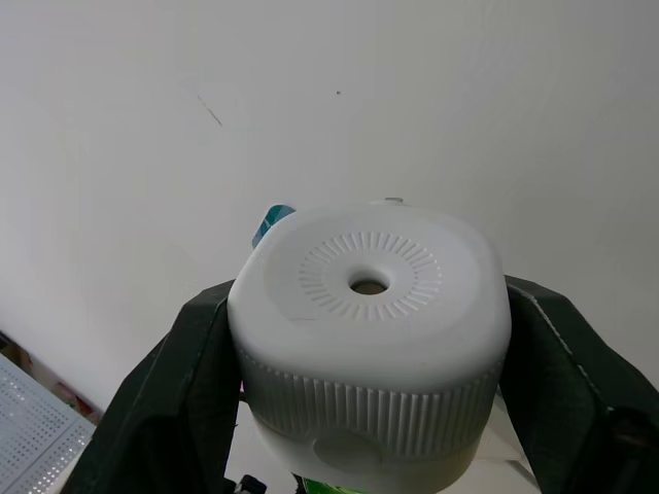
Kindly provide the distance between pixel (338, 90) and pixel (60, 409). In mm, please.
1064
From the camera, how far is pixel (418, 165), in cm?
19.6
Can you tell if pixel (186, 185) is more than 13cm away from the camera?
yes
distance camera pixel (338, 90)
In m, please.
0.193
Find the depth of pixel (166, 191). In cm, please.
32.0
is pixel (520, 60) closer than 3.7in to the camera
no
